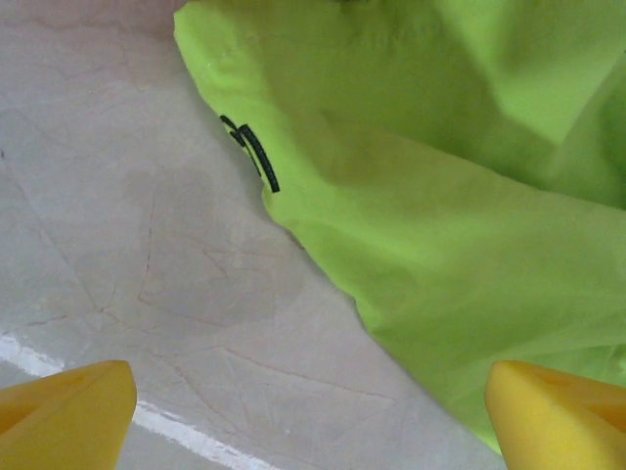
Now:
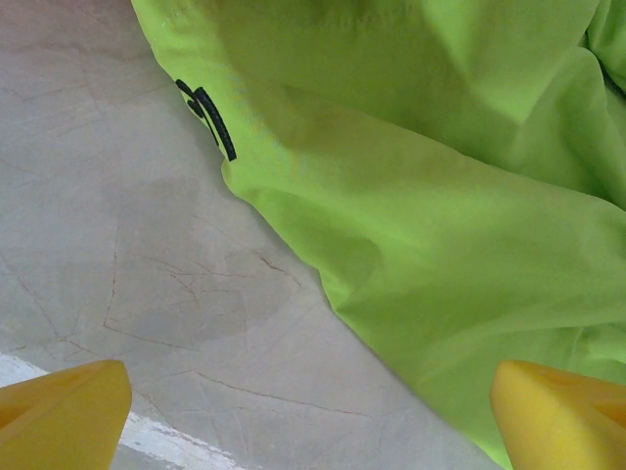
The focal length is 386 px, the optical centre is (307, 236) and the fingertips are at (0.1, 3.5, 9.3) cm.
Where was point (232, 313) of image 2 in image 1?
[261, 292]
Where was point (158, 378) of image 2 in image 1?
[189, 352]
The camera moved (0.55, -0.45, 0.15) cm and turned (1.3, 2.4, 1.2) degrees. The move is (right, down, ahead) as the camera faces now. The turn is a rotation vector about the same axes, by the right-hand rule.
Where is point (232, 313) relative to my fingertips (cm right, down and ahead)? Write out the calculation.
In image 1: (261, 292)
Lens distortion: small
With the camera's turn undone = (261, 292) rotated by (-1.3, -2.4, -1.2) degrees = (246, 302)
Parallax in x = 246 − 232 = 14 px
Pixels from centre = 246 − 307 = -61 px
Depth = (focal length × move right − pixels from centre × move ahead) ÷ parallax = (386 × 0.55 − (-61) × 0.15) ÷ 14 = (212.3 − (-9.15)) ÷ 14 = 221.45 ÷ 14 = 15.8 cm
Right of the camera = (x − centre x) × depth ÷ focal length = (232 − 307) × 15.8 ÷ 386 = -3.1 cm
Down from the camera = (y − centre y) × depth ÷ focal length = (313 − 236) × 15.8 ÷ 386 = 3.2 cm
From the fingertips = (right, down, depth) − fingertips = (-3.1, 3.2, 15.8) − (0.1, 3.5, 9.3) = (-3.2, -0.3, 6.5) cm
Between the fingers? no
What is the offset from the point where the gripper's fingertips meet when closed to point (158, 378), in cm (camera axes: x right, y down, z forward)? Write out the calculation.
In image 1: (189, 352)
Lens distortion: small
With the camera's turn undone = (189, 352) rotated by (-1.3, -2.4, -1.2) degrees = (173, 366)
Parallax in x = 173 − 158 = 15 px
Pixels from centre = 173 − 307 = -134 px
Depth = (focal length × move right − pixels from centre × move ahead) ÷ parallax = (386 × 0.55 − (-134) × 0.15) ÷ 15 = (212.3 − (-20.1)) ÷ 15 = 232.4 ÷ 15 = 15.5 cm
Right of the camera = (x − centre x) × depth ÷ focal length = (158 − 307) × 15.5 ÷ 386 = -6.0 cm
Down from the camera = (y − centre y) × depth ÷ focal length = (378 − 236) × 15.5 ÷ 386 = 5.7 cm
From the fingertips = (right, down, depth) − fingertips = (-6.0, 5.7, 15.5) − (0.1, 3.5, 9.3) = (-6.1, 2.2, 6.2) cm
Between the fingers? no
